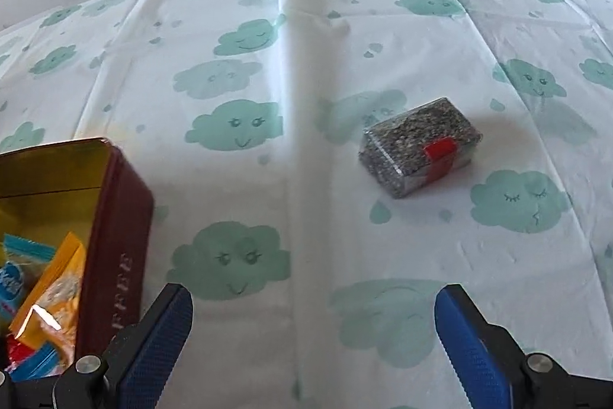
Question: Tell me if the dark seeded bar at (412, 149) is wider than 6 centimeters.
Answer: no

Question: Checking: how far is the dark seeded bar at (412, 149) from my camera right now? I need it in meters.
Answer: ~0.181 meters

